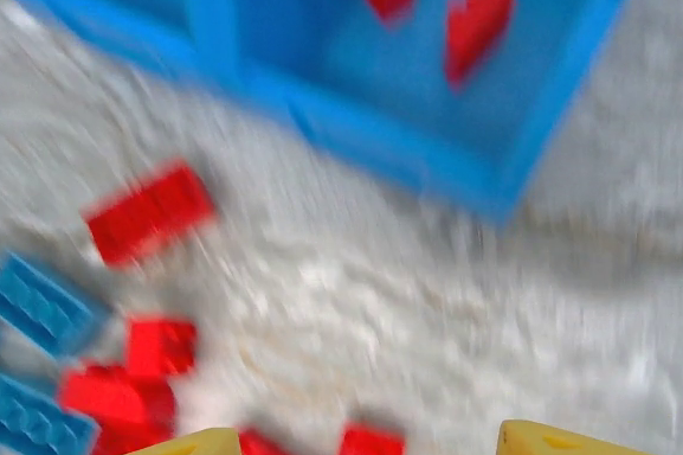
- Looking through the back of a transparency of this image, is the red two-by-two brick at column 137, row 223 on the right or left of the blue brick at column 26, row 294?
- left
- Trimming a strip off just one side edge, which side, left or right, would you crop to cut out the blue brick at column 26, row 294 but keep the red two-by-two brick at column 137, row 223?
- left
